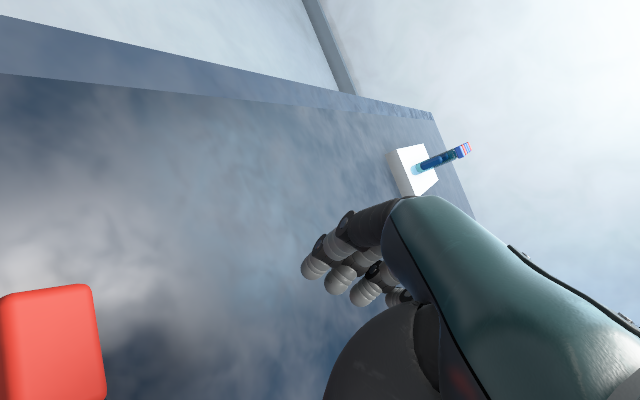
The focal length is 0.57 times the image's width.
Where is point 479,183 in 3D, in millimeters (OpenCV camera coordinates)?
(1216, -126, 2829)

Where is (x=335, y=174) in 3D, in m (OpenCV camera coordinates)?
(0.020, -0.033, 0.483)

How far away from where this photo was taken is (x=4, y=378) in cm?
13.4

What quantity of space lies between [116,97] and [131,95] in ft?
0.04

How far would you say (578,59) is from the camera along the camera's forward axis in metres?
2.44

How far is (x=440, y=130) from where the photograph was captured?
2.88 metres

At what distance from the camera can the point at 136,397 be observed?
186 millimetres

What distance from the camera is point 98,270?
0.629 ft

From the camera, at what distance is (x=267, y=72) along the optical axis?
6.969ft

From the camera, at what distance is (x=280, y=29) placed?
2.50 m

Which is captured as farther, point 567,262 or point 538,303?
point 567,262

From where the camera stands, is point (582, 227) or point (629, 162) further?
point (582, 227)

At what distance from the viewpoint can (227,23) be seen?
194.2 cm

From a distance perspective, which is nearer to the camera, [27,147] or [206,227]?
[27,147]

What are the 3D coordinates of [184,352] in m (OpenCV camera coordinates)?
(-0.079, 0.089, 0.216)

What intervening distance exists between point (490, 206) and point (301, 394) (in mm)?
2859

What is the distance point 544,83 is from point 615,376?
9.872 feet

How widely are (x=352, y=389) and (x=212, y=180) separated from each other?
0.22 metres

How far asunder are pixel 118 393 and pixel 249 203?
16.7 centimetres

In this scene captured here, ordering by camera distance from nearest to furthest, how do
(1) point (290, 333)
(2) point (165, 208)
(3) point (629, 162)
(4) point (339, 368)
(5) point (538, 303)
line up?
(5) point (538, 303) → (4) point (339, 368) → (2) point (165, 208) → (1) point (290, 333) → (3) point (629, 162)

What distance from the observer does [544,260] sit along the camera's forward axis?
2.73 meters

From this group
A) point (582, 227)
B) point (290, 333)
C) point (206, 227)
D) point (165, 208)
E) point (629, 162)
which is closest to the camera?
point (165, 208)

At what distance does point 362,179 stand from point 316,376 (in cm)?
31.5
